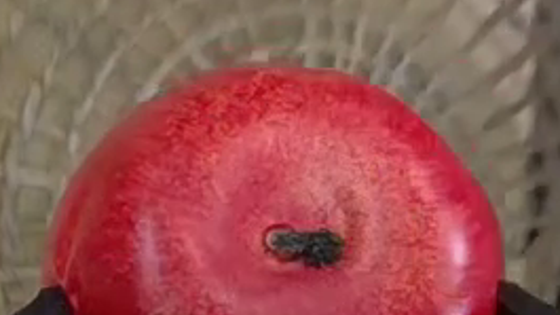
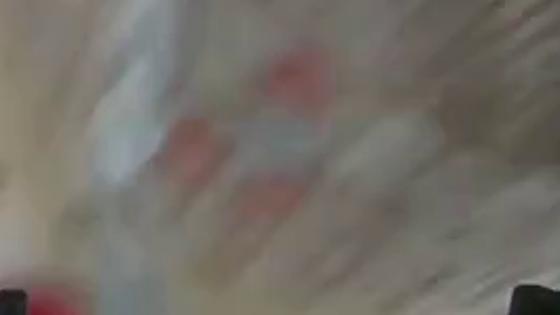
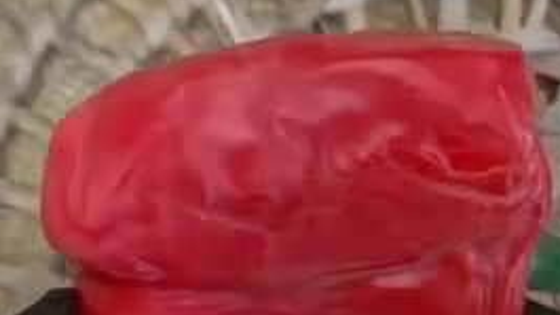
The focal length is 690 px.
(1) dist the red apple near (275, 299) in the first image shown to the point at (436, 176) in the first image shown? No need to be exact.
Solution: Measured point to point, the red apple near (275, 299) in the first image shown and the point at (436, 176) in the first image shown are 30 millimeters apart.
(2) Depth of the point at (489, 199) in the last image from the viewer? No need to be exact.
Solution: The camera is separated from the point at (489, 199) in the last image by 87 millimeters.
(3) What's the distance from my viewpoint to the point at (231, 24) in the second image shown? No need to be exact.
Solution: The point at (231, 24) in the second image shown sits 378 millimeters from the camera.
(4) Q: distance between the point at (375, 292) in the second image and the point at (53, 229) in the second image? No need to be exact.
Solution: Between the point at (375, 292) in the second image and the point at (53, 229) in the second image, the distance is 172 millimeters.
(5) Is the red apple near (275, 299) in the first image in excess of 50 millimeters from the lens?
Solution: Yes.
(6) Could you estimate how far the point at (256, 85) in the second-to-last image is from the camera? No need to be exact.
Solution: The point at (256, 85) in the second-to-last image sits 374 millimeters from the camera.
